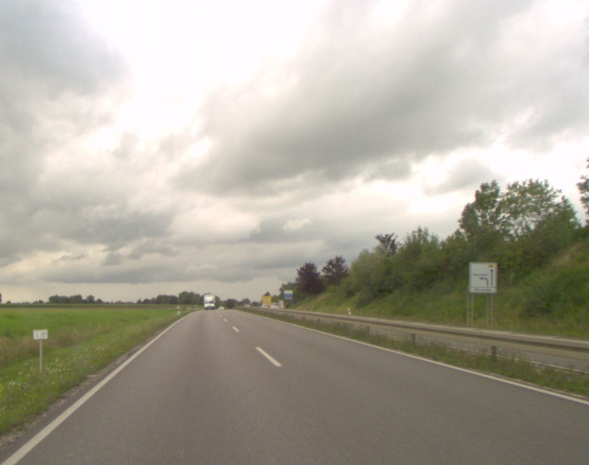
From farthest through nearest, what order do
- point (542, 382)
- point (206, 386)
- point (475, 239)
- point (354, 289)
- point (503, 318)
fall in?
point (354, 289)
point (475, 239)
point (503, 318)
point (542, 382)
point (206, 386)

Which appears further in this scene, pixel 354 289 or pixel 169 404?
pixel 354 289

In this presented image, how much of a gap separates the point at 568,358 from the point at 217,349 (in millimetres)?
9269

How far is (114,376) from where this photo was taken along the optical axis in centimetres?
952

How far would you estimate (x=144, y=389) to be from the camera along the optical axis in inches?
323

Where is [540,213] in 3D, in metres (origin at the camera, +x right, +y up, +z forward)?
(18.45, 1.01, 43.00)

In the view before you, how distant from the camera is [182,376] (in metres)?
9.73

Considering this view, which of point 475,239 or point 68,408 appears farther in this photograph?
point 475,239

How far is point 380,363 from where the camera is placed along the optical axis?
12.0 m

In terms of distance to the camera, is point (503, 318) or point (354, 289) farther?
point (354, 289)

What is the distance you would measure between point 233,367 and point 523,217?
39388 mm

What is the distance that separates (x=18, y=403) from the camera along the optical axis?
6.68 metres

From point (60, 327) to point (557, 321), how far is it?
89.5 ft

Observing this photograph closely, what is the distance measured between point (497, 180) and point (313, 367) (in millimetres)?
38885

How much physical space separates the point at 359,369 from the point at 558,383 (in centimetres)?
359

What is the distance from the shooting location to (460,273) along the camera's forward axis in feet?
149

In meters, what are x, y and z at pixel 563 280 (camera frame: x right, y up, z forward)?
(16.62, -3.45, 35.03)

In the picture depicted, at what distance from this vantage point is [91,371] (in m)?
9.82

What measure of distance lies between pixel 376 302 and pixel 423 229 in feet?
34.5

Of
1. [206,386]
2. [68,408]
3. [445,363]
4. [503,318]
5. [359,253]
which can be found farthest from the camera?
[359,253]

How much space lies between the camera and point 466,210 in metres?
46.9

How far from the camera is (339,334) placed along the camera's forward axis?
21.4 metres

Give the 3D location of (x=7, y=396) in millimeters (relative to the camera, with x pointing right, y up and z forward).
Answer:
(-5078, -2850, 7311)
